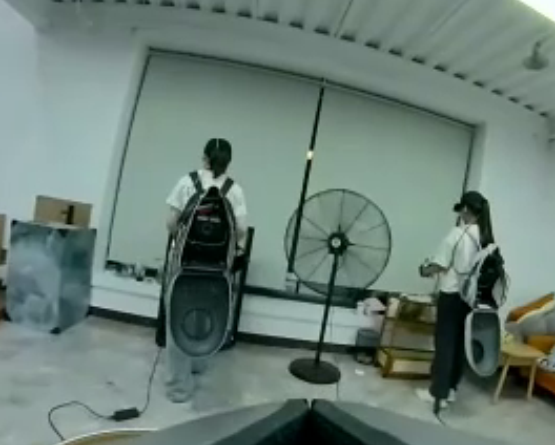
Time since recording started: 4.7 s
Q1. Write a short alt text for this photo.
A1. Two people with backpacks stand on either side of a tall black fan in a white-walled room.

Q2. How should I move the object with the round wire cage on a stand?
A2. Make sure it's switched off and unplugged, then hold it by the pole and keep the heavy base steady.

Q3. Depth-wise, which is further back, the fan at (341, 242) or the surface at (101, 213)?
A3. the surface at (101, 213)

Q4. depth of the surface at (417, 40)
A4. ~8.5ft

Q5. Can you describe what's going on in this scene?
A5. Two people wearing backpacks stand in a white-walled room with a large pale covered panel or window behind them, and a grey, basin-like object hangs at the back of each. A black pedestal fan stands between them, with a cardboard box on a grey block at the left and a small wooden table and orange seating at the right. Dark gripper parts show at the bottom edge.

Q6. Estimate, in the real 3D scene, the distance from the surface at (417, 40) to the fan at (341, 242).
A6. ~6.7ft

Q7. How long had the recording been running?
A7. 4.7 s

